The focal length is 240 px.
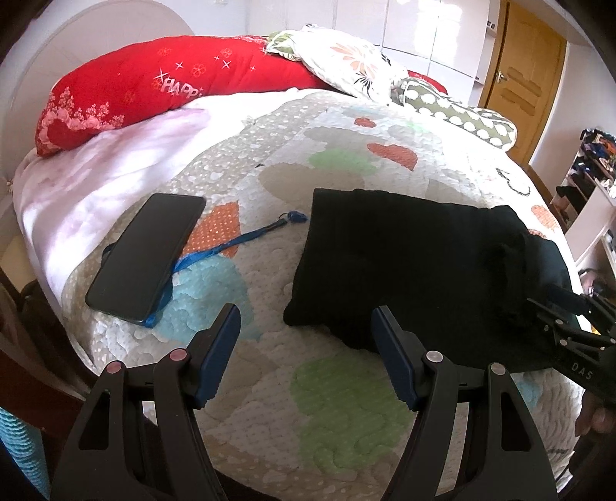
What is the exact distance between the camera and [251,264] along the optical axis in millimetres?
195

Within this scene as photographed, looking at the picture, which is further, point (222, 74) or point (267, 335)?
point (222, 74)

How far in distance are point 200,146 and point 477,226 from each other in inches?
15.74

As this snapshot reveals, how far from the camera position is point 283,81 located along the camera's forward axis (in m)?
0.571

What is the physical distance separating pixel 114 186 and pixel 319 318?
35.1 cm

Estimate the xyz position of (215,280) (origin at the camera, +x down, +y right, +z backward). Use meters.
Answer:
(0.023, -0.072, -0.182)

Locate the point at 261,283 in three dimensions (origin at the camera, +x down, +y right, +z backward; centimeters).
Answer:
(2.5, -3.4, -18.5)

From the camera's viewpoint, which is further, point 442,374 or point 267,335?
point 267,335

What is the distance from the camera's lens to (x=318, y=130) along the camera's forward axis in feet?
1.292

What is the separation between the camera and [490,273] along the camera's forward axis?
0.548 feet

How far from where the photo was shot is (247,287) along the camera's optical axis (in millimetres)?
181

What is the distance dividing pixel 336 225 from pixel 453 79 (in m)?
2.227

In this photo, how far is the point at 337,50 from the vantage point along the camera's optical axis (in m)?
0.507

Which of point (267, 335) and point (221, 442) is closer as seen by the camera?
point (221, 442)

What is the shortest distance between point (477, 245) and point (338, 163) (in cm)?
21.4

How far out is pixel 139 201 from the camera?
0.238 metres

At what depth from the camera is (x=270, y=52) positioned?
50.3cm

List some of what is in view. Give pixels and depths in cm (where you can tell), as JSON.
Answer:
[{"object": "black pants", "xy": [408, 262], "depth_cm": 16.0}, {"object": "blue lanyard", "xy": [242, 239], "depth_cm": 21.2}, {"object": "red pillow", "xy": [154, 89], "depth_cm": 41.2}, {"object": "patterned quilt", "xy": [331, 409], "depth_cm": 12.8}, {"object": "wooden door", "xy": [524, 81]}, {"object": "dotted bolster", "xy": [458, 112], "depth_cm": 50.5}]
